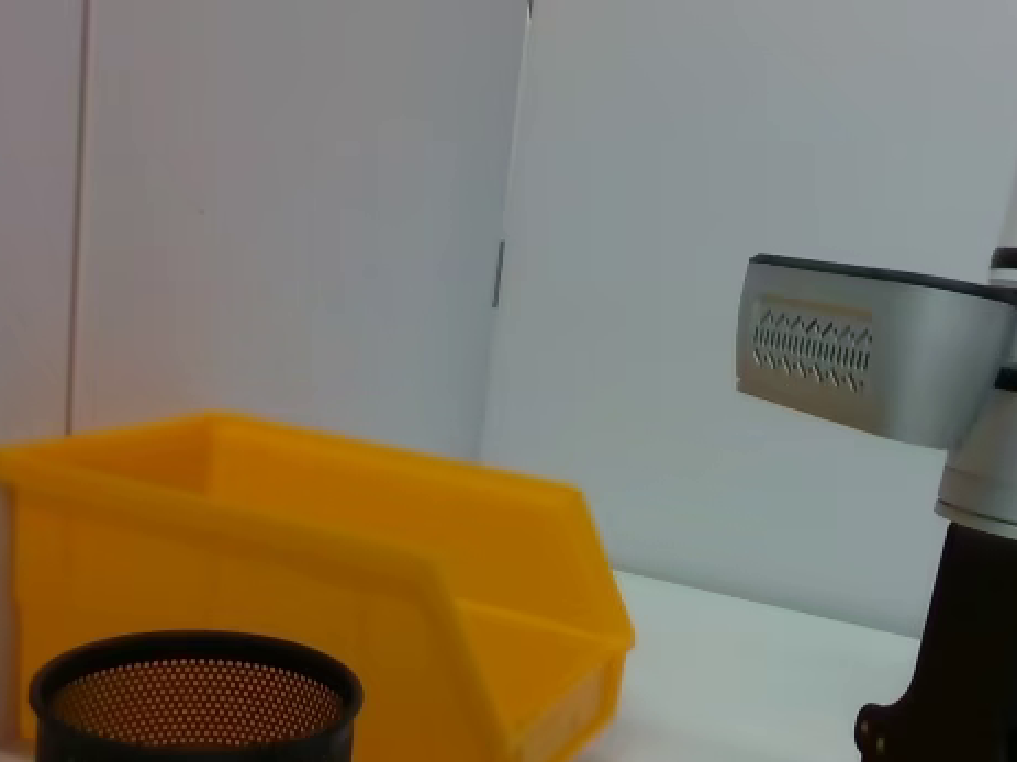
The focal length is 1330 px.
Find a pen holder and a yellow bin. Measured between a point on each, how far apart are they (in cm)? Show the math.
Pen holder: pixel (194, 752), depth ≈ 31.6 cm
Yellow bin: pixel (154, 539), depth ≈ 48.1 cm
Difference across the image ≈ 8.2 cm
Depth difference = 48.1 - 31.6 = 16.5 cm
Distance = sqrt(difference across the image^2 + depth difference^2) = sqrt(8.2^2 + 16.5^2) = 18.4 cm
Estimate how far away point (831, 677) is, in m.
0.74
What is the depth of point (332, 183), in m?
0.68
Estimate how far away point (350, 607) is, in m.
0.46
